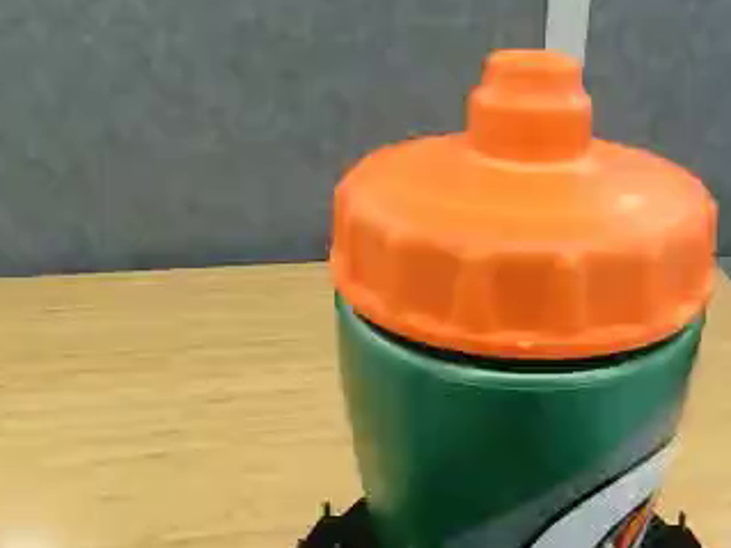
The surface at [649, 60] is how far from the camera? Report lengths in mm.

About 564 millimeters.

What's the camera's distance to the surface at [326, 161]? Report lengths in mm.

Approximately 628 millimeters.

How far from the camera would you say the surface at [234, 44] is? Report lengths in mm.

It's roughly 589 millimeters from the lens.

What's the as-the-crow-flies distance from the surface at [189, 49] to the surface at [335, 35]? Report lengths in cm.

Just about 13.0 centimeters.

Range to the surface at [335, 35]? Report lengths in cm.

57.9 centimeters, roughly.

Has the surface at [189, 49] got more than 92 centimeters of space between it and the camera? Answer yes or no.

no

